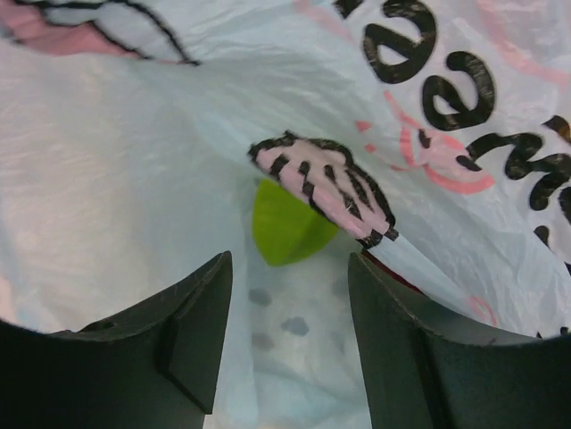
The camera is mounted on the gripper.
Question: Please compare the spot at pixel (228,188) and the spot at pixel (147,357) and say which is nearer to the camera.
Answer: The spot at pixel (147,357).

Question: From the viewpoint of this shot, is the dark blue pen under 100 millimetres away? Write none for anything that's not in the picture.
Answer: none

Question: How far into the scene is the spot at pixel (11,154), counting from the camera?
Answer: 246 millimetres.

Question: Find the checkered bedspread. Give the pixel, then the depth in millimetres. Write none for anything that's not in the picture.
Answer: none

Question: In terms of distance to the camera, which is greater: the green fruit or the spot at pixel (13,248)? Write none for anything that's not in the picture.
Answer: The spot at pixel (13,248).

